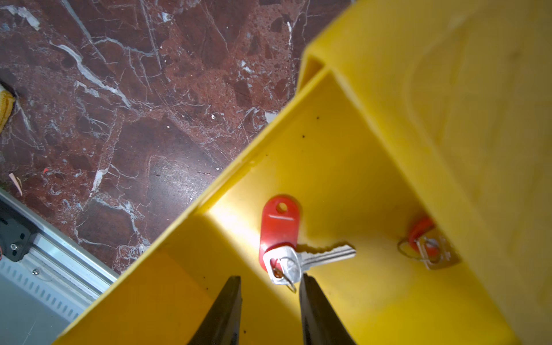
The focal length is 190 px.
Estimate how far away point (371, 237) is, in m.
0.110
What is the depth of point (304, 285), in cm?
8.7
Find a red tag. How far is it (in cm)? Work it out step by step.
Pixel: (280, 211)
Endpoints: (260, 231), (297, 235)
Size in the image = √((297 − 260)² + (235 − 231)²) = 37 px
Actual size ≈ 2.2 cm
Distance = focal length × actual size ÷ size in the image = 190 × 2.2 ÷ 37 = 11.3 cm
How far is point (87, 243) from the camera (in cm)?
31.1
